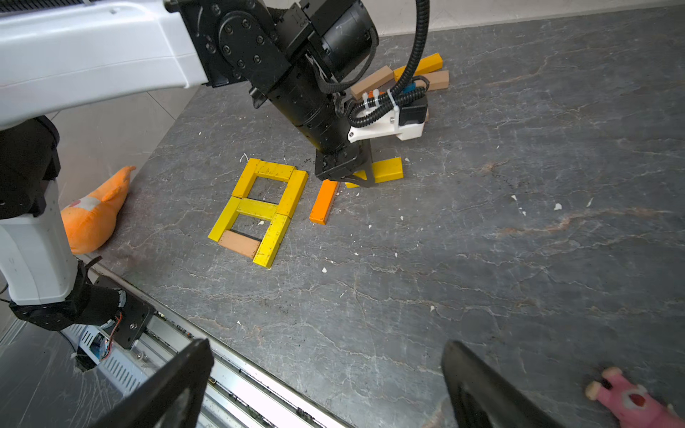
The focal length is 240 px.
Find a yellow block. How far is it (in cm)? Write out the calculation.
Pixel: (277, 229)
Opposite edges: (261, 265), (282, 215)
Apparent size = sqrt((282 - 261)^2 + (265 - 215)^2) = 54 px
Actual size ≈ 8.8 cm
Depth = focal length * actual size / apparent size = 240 * 8.8 / 54 = 39.1 cm
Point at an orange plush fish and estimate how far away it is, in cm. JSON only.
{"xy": [89, 217], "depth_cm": 51.4}
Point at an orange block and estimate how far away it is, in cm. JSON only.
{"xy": [324, 193], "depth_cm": 42.1}
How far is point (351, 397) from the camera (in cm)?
29.3
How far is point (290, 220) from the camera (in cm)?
43.1
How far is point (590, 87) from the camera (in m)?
0.371
